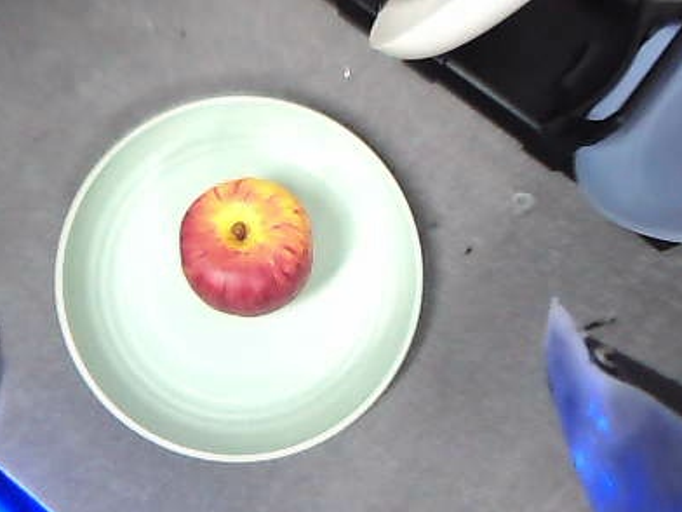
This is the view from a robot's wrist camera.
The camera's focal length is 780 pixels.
**Which is nearer to the fingers' tips: the plate at pixel (218, 385) or the apple? Reply in plain English.**
My pick is the apple.

